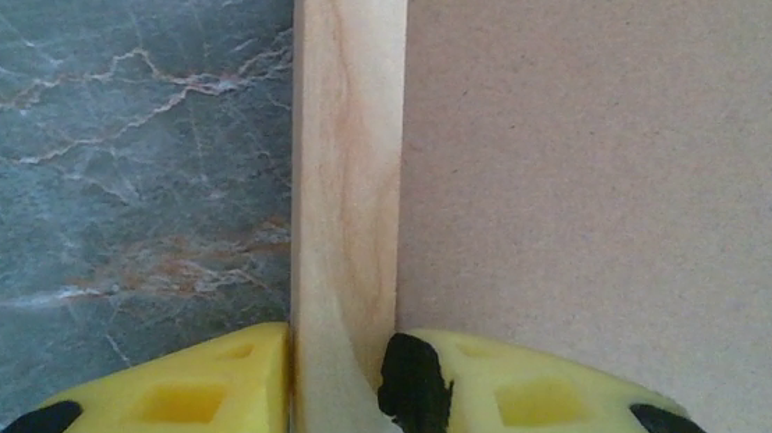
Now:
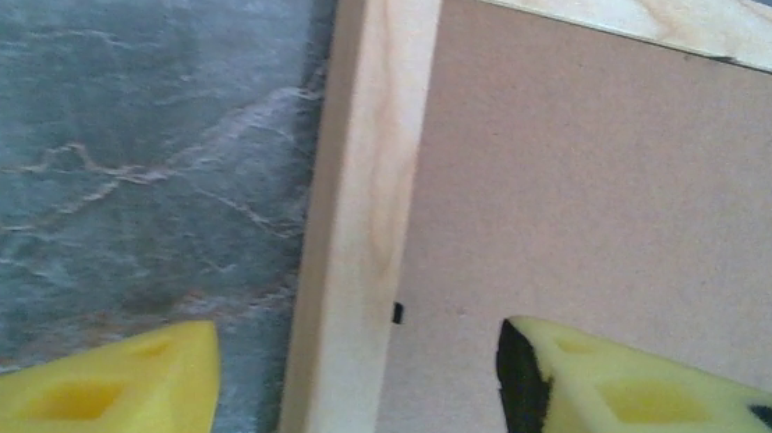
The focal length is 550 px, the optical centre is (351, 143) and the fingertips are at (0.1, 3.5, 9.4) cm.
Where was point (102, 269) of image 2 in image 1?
[174, 189]
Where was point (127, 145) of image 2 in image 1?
[195, 51]
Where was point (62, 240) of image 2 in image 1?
[131, 155]
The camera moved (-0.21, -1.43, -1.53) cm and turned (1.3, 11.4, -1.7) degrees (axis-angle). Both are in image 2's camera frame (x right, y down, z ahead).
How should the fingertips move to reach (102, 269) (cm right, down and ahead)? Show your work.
Same point in image 1: (174, 189)
Lens distortion: small
With the camera's turn undone = (174, 189) rotated by (-1.3, -11.4, 1.7) degrees = (41, 199)
Parallax in y = 199 - 269 = -70 px
Pixels from centre = 199 - 143 = 56 px
Depth = (focal length * move down - pixels from centre * move ahead) / parallax = (550 * (-1.43) - 56 * (-1.53)) / (-70) = (-786.5 - (-85.68)) / (-70) = -700.82 / (-70) = 10.0 cm
Right of the camera = (x - centre x) * depth / focal length = (102 - 351) * 10.0 / 550 = -4.5 cm
Down from the camera = (y - centre y) * depth / focal length = (269 - 143) * 10.0 / 550 = 2.3 cm
Offset = (right, down, depth) - fingertips = (-4.5, 2.3, 10.0) - (0.1, 3.5, 9.4) = (-4.6, -1.2, 0.6) cm
Between the fingers? maybe
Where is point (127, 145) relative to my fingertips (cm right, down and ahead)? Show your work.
Same point in image 1: (195, 51)
Lens distortion: small
With the camera's turn undone = (195, 51) rotated by (-1.3, -11.4, 1.7) degrees = (72, 50)
Parallax in y = 50 - 145 = -95 px
Pixels from centre = 50 - 143 = -93 px
Depth = (focal length * move down - pixels from centre * move ahead) / parallax = (550 * (-1.43) - (-93) * (-1.53)) / (-95) = (-786.5 - 142.29) / (-95) = -928.79 / (-95) = 9.8 cm
Right of the camera = (x - centre x) * depth / focal length = (127 - 351) * 9.8 / 550 = -4.0 cm
Down from the camera = (y - centre y) * depth / focal length = (145 - 143) * 9.8 / 550 = 0.0 cm
Offset = (right, down, depth) - fingertips = (-4.0, 0.0, 9.8) - (0.1, 3.5, 9.4) = (-4.1, -3.5, 0.4) cm
Between the fingers? no
